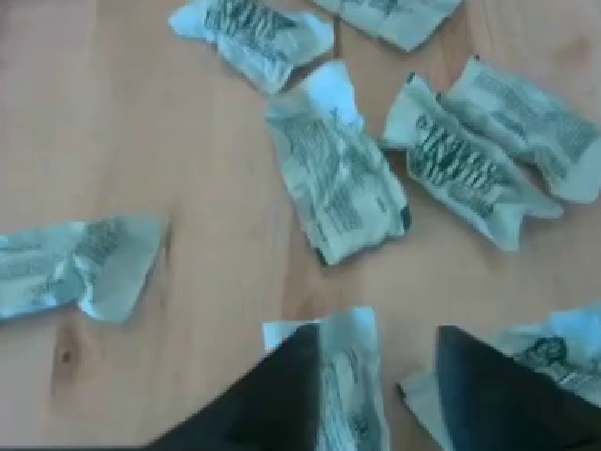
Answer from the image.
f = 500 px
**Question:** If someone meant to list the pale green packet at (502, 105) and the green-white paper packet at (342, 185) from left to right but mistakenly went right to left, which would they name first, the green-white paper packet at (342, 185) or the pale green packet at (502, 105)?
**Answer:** the pale green packet

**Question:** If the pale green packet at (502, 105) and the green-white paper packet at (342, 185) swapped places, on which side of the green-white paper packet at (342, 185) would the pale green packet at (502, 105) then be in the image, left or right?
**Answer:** left

